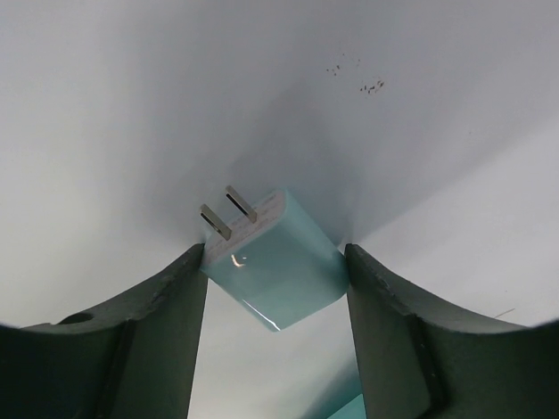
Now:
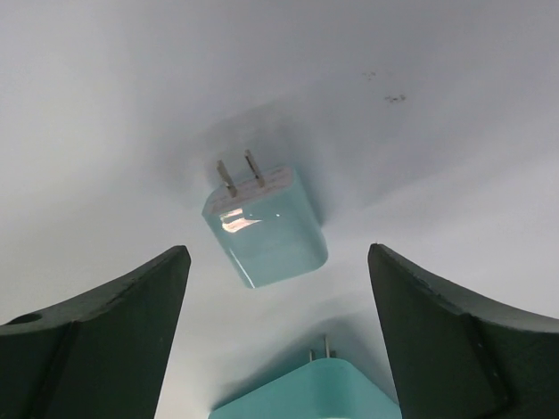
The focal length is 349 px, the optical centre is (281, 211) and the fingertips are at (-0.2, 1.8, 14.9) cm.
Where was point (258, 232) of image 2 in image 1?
[261, 272]
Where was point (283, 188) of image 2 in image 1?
[275, 219]
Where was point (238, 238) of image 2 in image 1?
[243, 283]
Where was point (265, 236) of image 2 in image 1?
[271, 275]
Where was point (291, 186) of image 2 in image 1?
[284, 215]
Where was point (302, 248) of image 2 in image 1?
[315, 279]
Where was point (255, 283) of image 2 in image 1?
[278, 325]
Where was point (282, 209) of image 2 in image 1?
[280, 242]
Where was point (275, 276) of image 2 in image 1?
[297, 314]
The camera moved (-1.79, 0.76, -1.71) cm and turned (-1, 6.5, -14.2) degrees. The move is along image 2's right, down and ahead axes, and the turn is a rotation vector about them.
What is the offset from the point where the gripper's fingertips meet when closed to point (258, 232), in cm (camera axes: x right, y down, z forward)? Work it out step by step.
Same point in image 1: (261, 272)
Lens distortion: small
With the camera's turn undone = (261, 272) rotated by (1, -6.5, 14.2) degrees = (207, 255)
Shift in x = 207 - 258 = -51 px
Pixels from centre = 207 - 281 = -74 px
Depth = (focal length × move right - pixels from centre × move ahead) / shift = (349 × (-1.79) - (-74) × (-1.71)) / (-51) = (-624.71 - 126.54) / (-51) = -751.25 / (-51) = 14.7 cm
Right of the camera = (x - centre x) × depth / focal length = (258 - 281) × 14.7 / 349 = -1.0 cm
Down from the camera = (y - centre y) × depth / focal length = (232 - 211) × 14.7 / 349 = 0.9 cm
Offset = (right, down, depth) - fingertips = (-1.0, 0.9, 14.7) - (-0.2, 1.8, 14.9) = (-0.8, -0.9, -0.2) cm
Between the fingers? maybe
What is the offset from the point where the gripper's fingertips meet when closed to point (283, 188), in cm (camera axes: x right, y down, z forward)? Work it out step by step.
Same point in image 1: (275, 219)
Lens distortion: small
With the camera's turn undone = (275, 219) rotated by (1, -6.5, 14.2) degrees = (235, 206)
Shift in x = 235 - 283 = -48 px
Pixels from centre = 235 - 281 = -46 px
Depth = (focal length × move right - pixels from centre × move ahead) / shift = (349 × (-1.79) - (-46) × (-1.71)) / (-48) = (-624.71 - 78.66) / (-48) = -703.37 / (-48) = 14.7 cm
Right of the camera = (x - centre x) × depth / focal length = (283 - 281) × 14.7 / 349 = 0.1 cm
Down from the camera = (y - centre y) × depth / focal length = (188 - 211) × 14.7 / 349 = -1.0 cm
Offset = (right, down, depth) - fingertips = (0.1, -1.0, 14.7) - (-0.2, 1.8, 14.9) = (0.3, -2.8, -0.2) cm
Between the fingers? no
